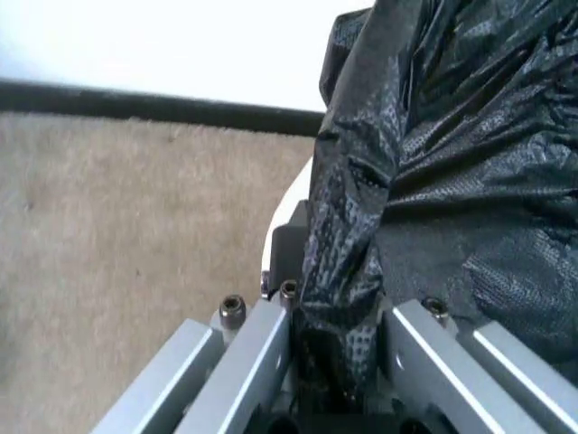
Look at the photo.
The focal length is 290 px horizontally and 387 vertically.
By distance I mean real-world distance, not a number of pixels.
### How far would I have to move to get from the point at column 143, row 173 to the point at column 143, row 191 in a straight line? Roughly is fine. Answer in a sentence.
I'd say 29mm.

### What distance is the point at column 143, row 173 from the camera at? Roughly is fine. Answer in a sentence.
I'd say 533mm.

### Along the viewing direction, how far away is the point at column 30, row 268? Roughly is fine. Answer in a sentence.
It's about 444mm away.

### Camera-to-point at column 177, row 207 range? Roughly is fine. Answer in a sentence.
I'd estimate 524mm.

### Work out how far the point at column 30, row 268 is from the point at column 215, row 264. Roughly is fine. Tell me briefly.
roughly 278mm

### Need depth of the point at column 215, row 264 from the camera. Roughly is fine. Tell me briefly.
Estimated at 503mm.

